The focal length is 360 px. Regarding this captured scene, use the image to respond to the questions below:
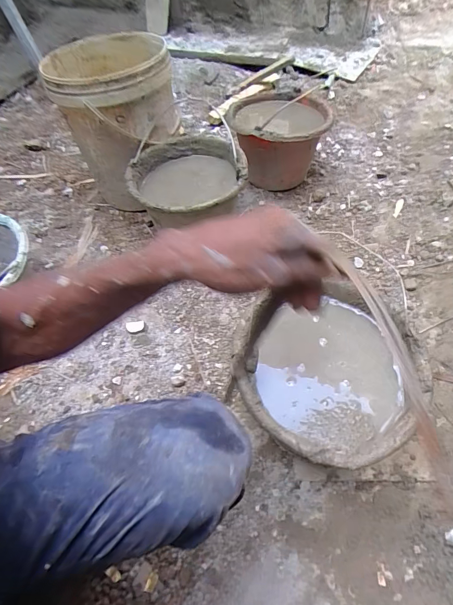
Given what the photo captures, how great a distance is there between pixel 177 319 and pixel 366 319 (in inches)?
16.87

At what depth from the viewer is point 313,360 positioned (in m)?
0.588

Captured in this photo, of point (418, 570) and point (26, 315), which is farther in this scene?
point (418, 570)

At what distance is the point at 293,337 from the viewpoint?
2.001 ft

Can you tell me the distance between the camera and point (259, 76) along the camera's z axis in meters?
1.497

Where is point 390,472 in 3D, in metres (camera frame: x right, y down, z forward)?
(0.284, 0.295, 0.625)

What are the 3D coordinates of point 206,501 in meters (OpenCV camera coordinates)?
(-0.017, 0.166, 0.300)

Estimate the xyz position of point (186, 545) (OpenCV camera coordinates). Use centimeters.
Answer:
(-3.7, 22.1, 33.0)

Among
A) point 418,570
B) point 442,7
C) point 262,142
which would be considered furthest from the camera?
point 442,7

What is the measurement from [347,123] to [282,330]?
105.9 cm

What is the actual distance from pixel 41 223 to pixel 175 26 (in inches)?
54.52

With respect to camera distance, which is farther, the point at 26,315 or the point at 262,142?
the point at 262,142

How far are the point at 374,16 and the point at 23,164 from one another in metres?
1.752

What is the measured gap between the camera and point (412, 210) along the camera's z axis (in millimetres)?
1032

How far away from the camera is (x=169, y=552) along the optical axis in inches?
23.13

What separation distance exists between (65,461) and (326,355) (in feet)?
1.337

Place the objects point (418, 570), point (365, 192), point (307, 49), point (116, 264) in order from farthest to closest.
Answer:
point (307, 49) → point (365, 192) → point (418, 570) → point (116, 264)

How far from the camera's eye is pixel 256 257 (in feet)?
0.936

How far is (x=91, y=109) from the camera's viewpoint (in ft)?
2.771

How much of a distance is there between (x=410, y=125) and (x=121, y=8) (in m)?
1.591

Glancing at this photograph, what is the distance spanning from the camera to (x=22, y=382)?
0.782 m

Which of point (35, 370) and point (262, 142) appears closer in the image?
point (35, 370)

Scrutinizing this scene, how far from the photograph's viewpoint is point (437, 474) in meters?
0.614
